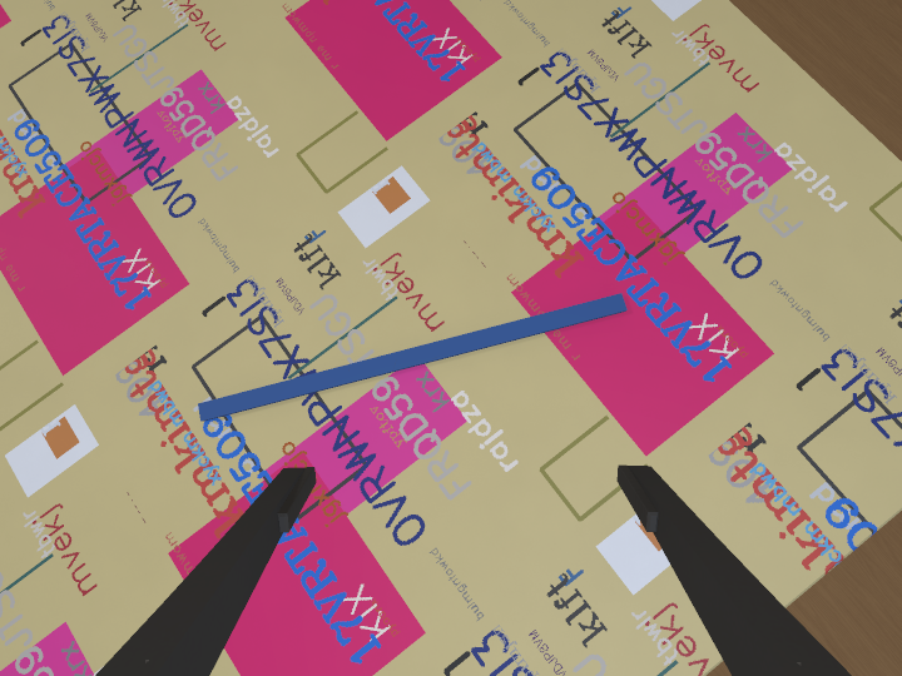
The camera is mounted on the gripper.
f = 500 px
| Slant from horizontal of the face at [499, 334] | 1 degree |
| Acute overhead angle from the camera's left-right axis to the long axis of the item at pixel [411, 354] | 14 degrees |
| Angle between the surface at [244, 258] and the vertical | 90 degrees |
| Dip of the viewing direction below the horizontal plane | 79 degrees |
